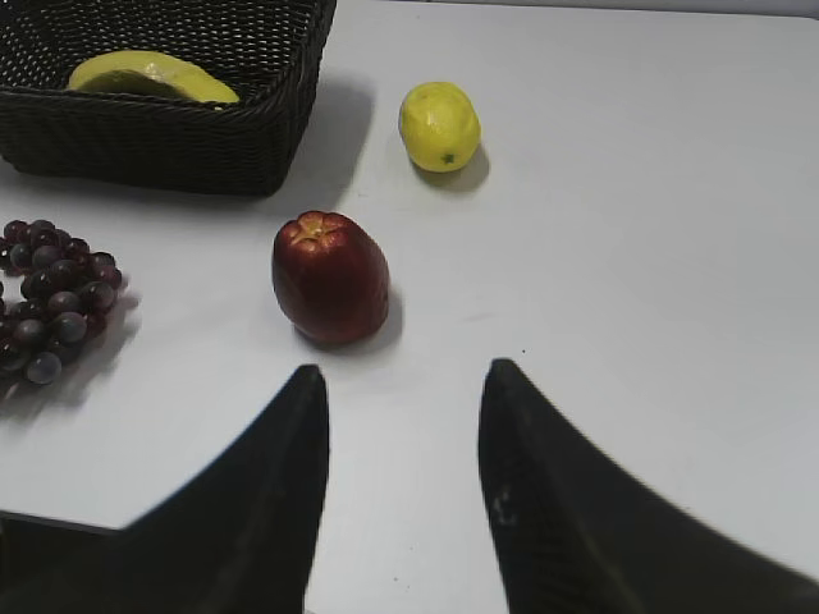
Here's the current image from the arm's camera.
> Which would the camera see as farther away: the lemon seen at (440, 124) or the grapes seen at (54, 302)?
The lemon.
> Tell me the width of the red apple seen at (332, 276) in the real world. Report lengths in millimeters.
72 millimetres.
> need width of the lemon seen at (440, 124)
Report lengths in millimeters.
60 millimetres.
